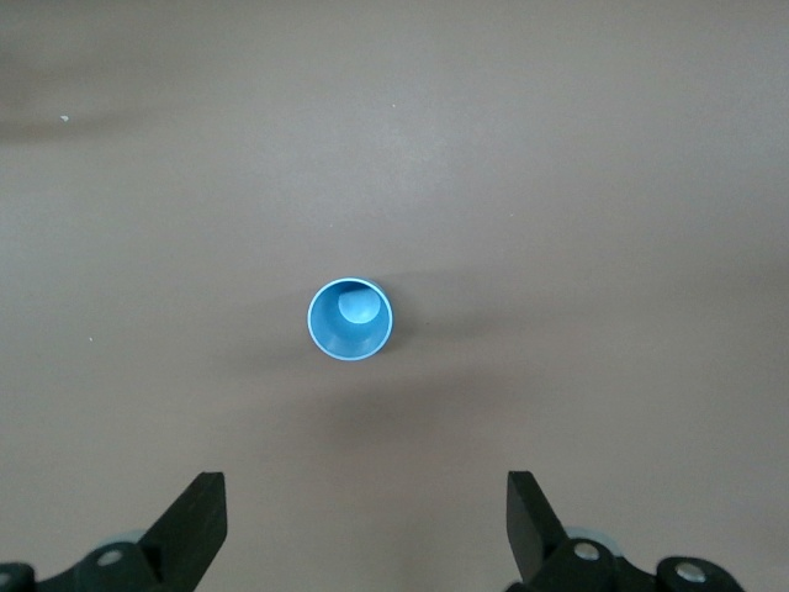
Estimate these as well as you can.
Question: How far away is the blue cup @ [349, 315] from the hand's fingertips? Tell me briefly.
Answer: The blue cup @ [349, 315] is 15.3 inches away.

